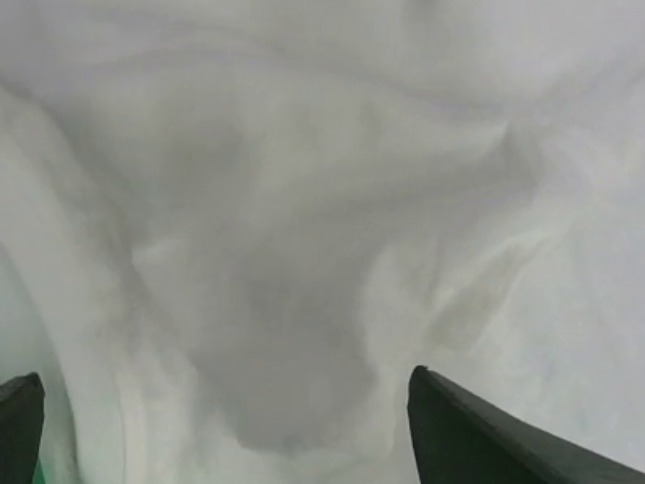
Going straight, would the gripper go more than 2 inches wide of the cloth @ x=283, y=164? Yes or no?
=> no
If the gripper travels 2 inches the way it's pointing, do its fingertips stop short of the point level with the cloth @ x=283, y=164? Yes or no?
=> yes
